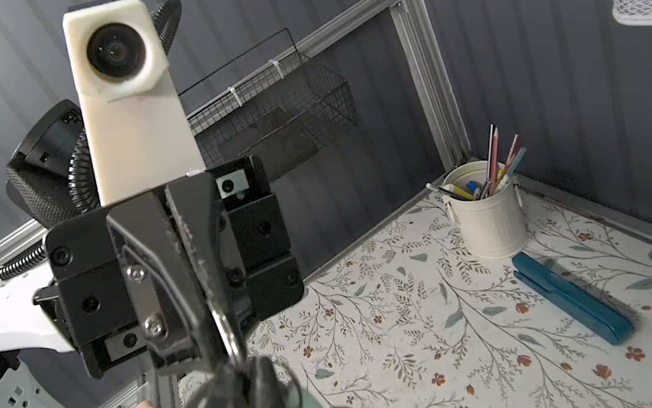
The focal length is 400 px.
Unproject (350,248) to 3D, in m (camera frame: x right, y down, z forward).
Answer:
(0.041, 0.083, 0.902)

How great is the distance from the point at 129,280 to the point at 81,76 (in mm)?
76

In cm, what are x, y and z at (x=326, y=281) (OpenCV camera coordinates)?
(-0.9, 13.7, 82.3)

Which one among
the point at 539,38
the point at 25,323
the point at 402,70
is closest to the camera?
the point at 25,323

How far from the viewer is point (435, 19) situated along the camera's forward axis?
772 millimetres

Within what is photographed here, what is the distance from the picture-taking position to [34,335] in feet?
0.929

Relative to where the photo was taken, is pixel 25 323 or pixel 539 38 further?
pixel 539 38

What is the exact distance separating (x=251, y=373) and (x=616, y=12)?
44.3 cm

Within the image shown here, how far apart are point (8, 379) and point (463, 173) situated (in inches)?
26.72

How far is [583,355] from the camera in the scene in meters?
0.573

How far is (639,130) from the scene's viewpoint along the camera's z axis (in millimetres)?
606

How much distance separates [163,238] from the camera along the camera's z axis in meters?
0.126

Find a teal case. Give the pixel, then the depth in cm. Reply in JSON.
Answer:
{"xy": [576, 297], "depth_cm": 58.7}

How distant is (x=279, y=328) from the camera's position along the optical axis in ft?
2.555

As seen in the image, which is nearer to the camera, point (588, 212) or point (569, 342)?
point (569, 342)

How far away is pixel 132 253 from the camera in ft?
0.440

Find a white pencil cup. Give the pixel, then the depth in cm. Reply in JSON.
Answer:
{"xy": [486, 214], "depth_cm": 66.4}

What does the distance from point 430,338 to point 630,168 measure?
14.10 inches

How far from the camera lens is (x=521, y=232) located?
0.701 metres
